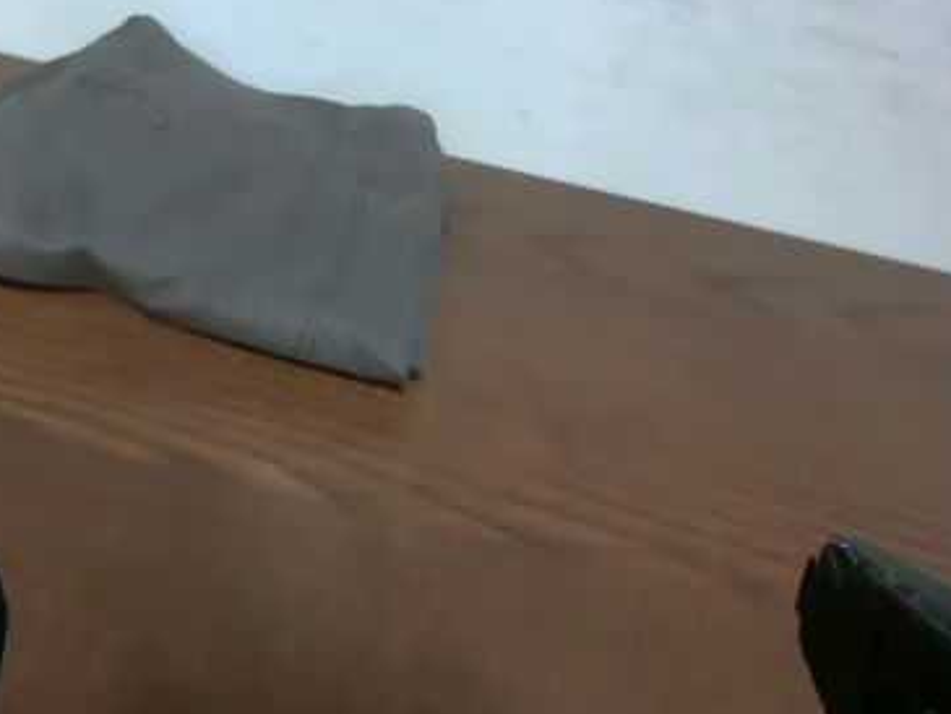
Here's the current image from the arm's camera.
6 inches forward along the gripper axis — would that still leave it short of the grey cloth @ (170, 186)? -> yes
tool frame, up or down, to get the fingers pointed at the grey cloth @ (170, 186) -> down
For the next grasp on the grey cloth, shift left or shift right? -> left
